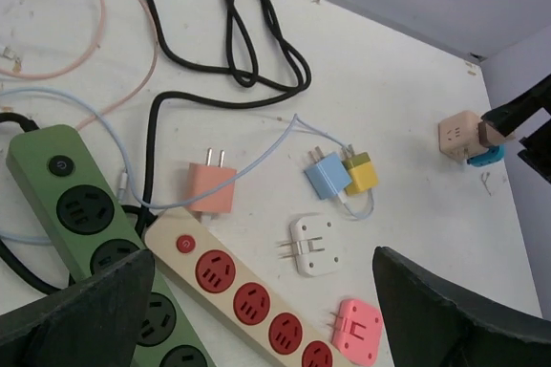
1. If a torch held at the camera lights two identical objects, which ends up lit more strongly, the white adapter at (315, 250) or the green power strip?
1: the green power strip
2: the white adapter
1: the green power strip
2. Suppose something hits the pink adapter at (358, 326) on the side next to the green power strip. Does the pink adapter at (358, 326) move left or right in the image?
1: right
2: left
1: right
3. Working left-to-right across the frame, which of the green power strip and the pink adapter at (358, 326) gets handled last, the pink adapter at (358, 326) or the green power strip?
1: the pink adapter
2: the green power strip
1: the pink adapter
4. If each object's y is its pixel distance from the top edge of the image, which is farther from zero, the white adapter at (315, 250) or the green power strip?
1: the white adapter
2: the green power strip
1: the white adapter
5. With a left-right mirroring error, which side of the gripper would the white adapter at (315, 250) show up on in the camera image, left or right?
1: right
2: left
2: left
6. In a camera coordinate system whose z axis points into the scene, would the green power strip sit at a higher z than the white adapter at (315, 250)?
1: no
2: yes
1: no
